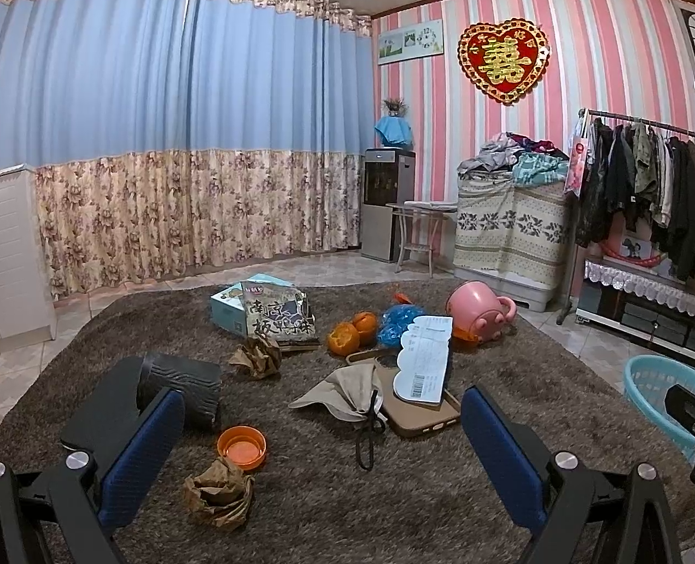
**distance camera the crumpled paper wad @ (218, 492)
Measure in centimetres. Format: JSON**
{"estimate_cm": 17.2}

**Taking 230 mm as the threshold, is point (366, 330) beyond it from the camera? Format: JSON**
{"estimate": true}

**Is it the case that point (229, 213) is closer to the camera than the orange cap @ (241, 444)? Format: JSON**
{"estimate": false}

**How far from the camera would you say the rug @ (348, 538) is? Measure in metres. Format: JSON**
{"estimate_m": 0.174}

